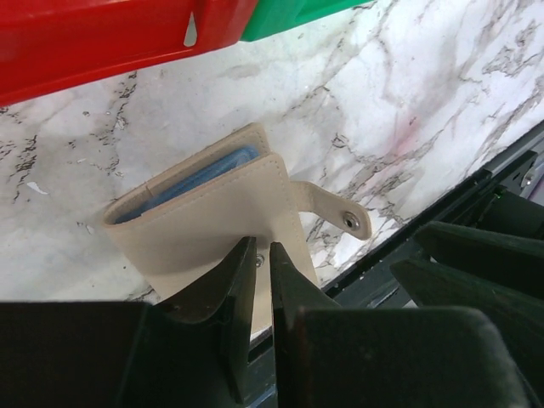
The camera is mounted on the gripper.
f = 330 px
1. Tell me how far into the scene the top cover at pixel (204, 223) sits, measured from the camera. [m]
0.137 m.
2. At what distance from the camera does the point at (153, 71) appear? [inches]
4.7 in.
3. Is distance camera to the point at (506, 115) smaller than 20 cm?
No.
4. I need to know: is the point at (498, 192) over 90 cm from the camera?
No.
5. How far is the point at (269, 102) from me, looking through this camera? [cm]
15.3 cm.
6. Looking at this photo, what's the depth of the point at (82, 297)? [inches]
5.7 in.
